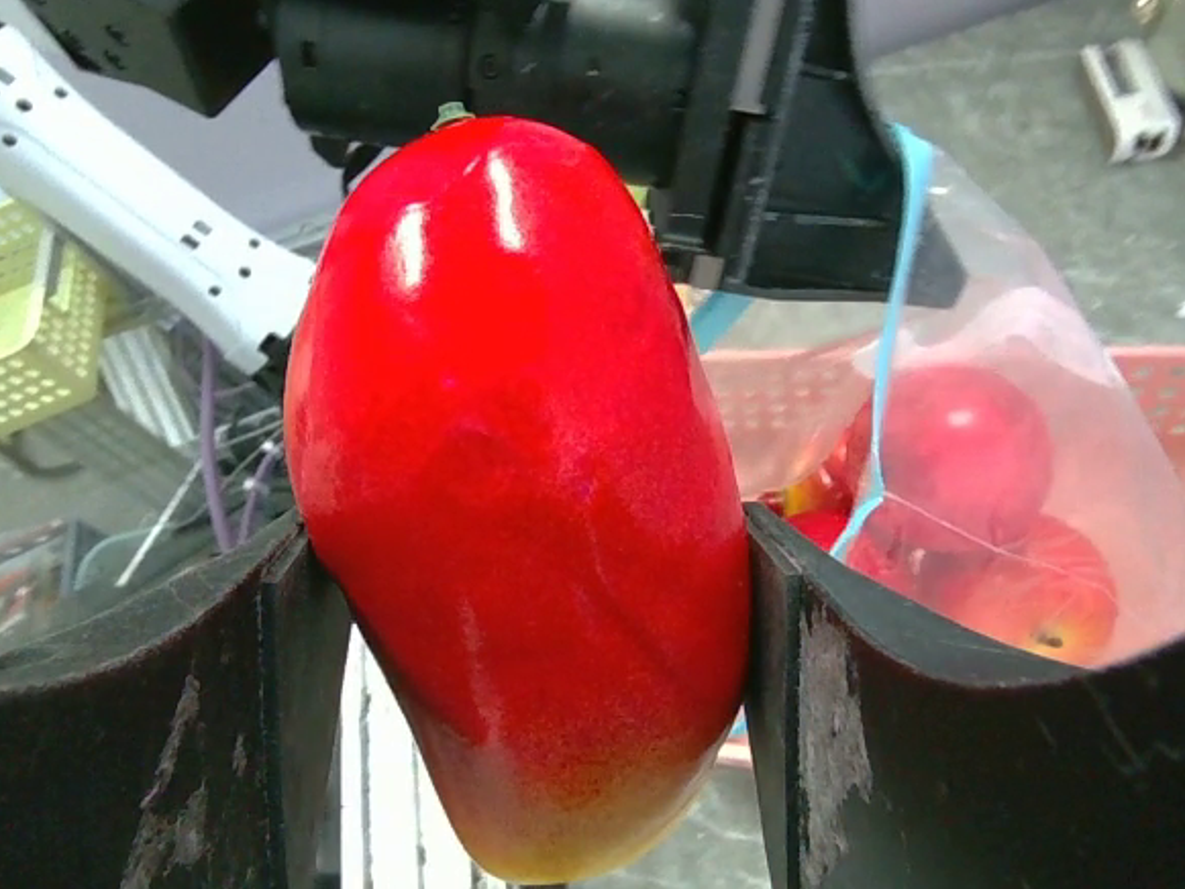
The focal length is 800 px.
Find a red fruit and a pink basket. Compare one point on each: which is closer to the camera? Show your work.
Red fruit: pixel (512, 459), depth ~ 10.2 cm
Pink basket: pixel (1173, 380), depth ~ 38.9 cm
Depths: 10.2 < 38.9
Closer to the camera: red fruit
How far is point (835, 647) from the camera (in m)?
0.089
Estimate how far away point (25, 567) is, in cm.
139.0
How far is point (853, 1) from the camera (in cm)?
19.3
